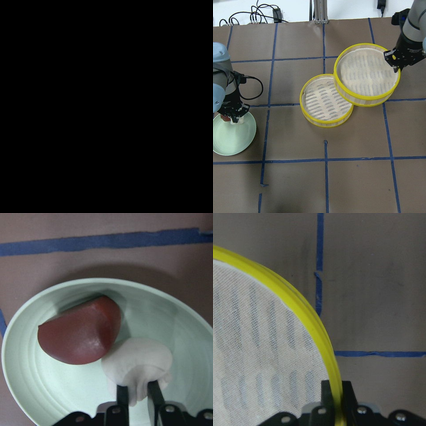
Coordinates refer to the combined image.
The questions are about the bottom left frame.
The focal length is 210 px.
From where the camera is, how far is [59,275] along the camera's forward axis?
6.74 inches

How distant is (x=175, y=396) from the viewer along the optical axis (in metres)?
0.19

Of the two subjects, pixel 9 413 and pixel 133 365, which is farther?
pixel 9 413

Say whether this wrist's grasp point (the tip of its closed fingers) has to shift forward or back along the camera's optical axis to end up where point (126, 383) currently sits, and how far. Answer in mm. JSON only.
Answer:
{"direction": "back", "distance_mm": 19}

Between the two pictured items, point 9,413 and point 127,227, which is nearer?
point 127,227

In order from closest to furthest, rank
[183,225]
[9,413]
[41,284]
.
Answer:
[183,225], [41,284], [9,413]

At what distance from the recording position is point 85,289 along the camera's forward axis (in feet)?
0.51

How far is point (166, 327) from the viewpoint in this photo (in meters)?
0.17

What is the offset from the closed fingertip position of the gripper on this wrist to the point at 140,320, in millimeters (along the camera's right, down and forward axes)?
(4, -58, 9)

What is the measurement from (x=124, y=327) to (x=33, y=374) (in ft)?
0.35

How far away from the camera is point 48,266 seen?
0.17 m

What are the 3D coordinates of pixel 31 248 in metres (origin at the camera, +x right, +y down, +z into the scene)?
(-0.059, -0.056, 0.166)

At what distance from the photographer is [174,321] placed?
0.16 meters

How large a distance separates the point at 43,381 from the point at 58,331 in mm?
90

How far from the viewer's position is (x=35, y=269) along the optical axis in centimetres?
17.3

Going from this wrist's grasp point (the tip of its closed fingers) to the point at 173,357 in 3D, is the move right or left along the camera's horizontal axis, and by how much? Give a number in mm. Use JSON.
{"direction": "right", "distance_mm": 35}

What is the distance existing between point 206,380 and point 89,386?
112mm

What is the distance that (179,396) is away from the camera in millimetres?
191

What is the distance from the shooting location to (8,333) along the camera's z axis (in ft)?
0.58

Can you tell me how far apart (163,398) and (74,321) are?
0.254 feet

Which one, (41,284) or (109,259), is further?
(41,284)

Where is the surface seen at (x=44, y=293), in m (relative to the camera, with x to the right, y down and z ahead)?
(-0.046, -0.019, 0.156)

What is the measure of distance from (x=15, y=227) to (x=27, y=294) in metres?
0.05

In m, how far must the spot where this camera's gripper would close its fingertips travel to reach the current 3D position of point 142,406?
0.06

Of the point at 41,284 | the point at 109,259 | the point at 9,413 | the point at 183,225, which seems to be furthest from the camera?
the point at 9,413

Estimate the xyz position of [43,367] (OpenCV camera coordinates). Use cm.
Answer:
(-6.2, 4.7, 20.8)

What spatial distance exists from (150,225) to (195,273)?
0.05 m
